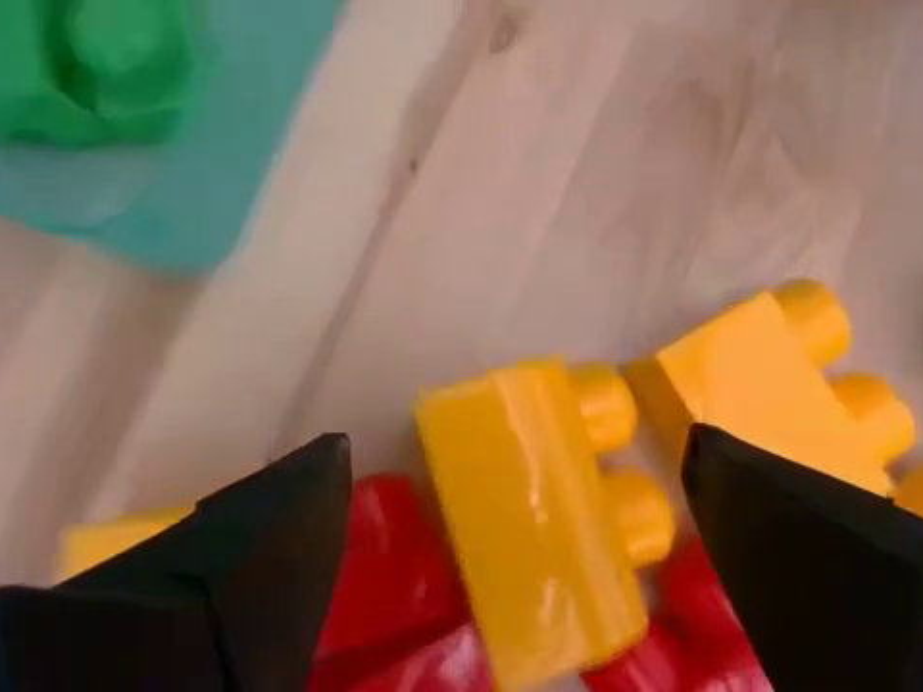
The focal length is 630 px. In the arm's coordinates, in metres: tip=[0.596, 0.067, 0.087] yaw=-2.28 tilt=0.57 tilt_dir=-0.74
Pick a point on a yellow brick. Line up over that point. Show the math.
Yellow brick: pixel (537, 516)
Spot straight below the gripper: (499, 460)
Offset right in the image ≈ 0.008 m
Offset up in the image ≈ -0.013 m
Image right, in the arm's axes = (cos(yaw), sin(yaw)) = (cos(-2.28), sin(-2.28)) = (-0.651, -0.759)
Image up, in the arm's axes = (-sin(yaw), cos(yaw)) = (0.759, -0.651)
Move = offset right × image right + offset up × image up = 0.008 × (-0.651, -0.759) + (-0.013) × (0.759, -0.651) = (-0.015, 0.002) m
New position = tip + move = (0.596, 0.067) + (-0.015, 0.002) = (0.581, 0.069) m
Length of the move = √((-0.015)² + 0.002²) = 0.015 m
Lined up before the move (within 0.02 m)? 0.015 < 0.02, so yes
